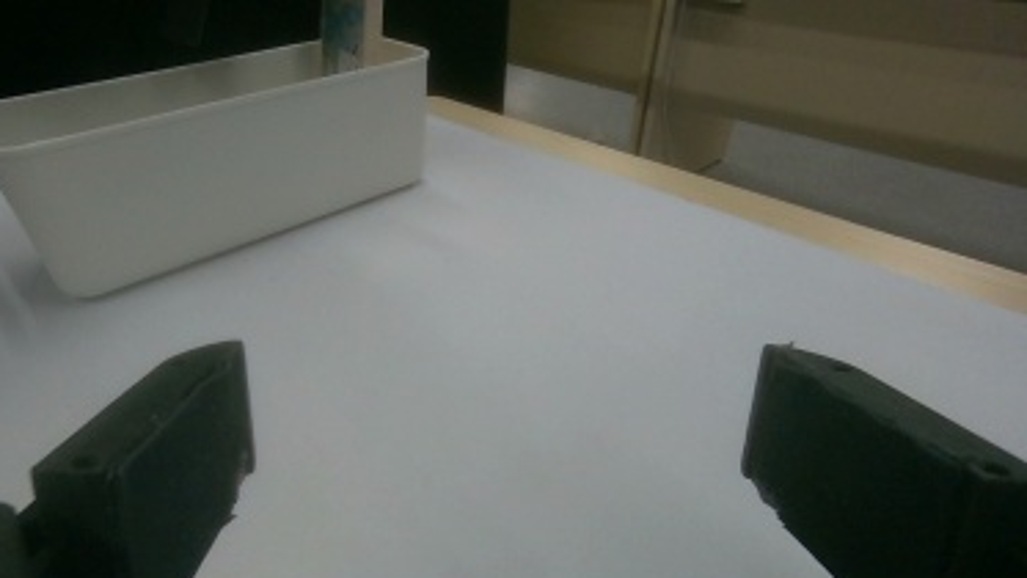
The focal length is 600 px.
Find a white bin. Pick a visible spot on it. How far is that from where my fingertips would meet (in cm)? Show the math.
Where the fingertips would meet: at (489, 365), depth ~ 11.2 cm
White bin: at (158, 166), depth ~ 33.1 cm
Forward = object depth - fingertip depth = 33.1 - 11.2 = 21.9 cm
Right of the fingertips ~ -16.6 cm
Down from the fingertips ~ -9.7 cm
Total distance = sqrt(forward**2 + right**2 + down**2) = sqrt(21.9**2 + (-16.6)**2 + (-9.7)**2) = 29.1 cm
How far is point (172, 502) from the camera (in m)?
0.07
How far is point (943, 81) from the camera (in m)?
1.24
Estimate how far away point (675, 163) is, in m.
1.93
